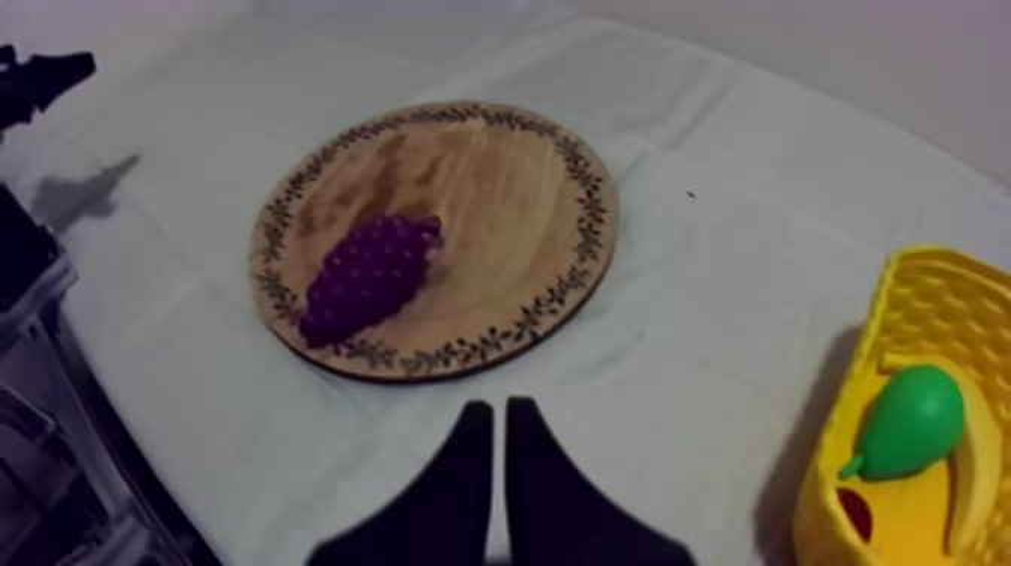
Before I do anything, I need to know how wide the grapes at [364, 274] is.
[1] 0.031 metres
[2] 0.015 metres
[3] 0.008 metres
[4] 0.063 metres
[4]

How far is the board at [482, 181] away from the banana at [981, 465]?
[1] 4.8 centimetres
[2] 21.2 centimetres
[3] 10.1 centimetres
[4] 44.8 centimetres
[4]

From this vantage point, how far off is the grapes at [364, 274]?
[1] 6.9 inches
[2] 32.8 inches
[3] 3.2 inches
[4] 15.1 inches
[4]

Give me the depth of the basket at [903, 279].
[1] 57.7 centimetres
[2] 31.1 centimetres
[2]

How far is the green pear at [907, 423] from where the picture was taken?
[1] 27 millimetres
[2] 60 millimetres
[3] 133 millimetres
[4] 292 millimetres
[4]

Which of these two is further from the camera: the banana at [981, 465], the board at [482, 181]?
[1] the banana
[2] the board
[2]

